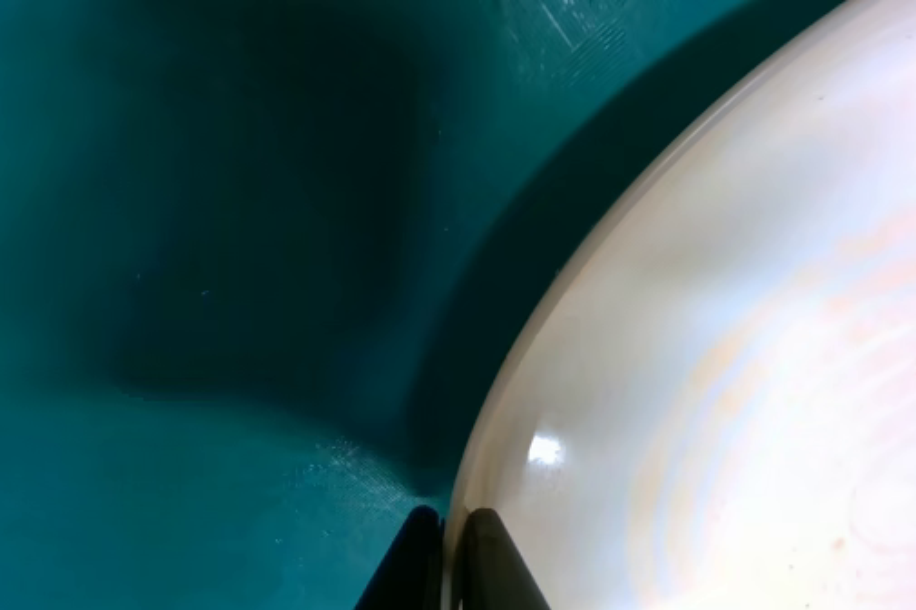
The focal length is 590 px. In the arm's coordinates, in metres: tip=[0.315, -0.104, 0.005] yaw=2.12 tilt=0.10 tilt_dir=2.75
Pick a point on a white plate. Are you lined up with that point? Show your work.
White plate: at (746, 462)
Going straight down, the gripper lands at: (444, 501)
Gap right in the image ≈ 0.053 m
Gap up in the image ≈ 0.006 m
Image right, in the arm's axes = (cos(yaw), sin(yaw)) = (cos(2.12), sin(2.12)) = (-0.522, 0.853)
Image up, in the arm's axes = (-sin(yaw), cos(yaw)) = (-0.853, -0.522)
Move = gap right × image right + gap up × image up = 0.053 × (-0.522, 0.853) + 0.006 × (-0.853, -0.522) = (-0.033, 0.042) m
New position = tip + move = (0.315, -0.104) + (-0.033, 0.042) = (0.282, -0.062) m
Length of the move = √((-0.033)² + 0.042²) = 0.053 m
Lined up (within 0.02 m)? 0.053 ≥ 0.02, so no
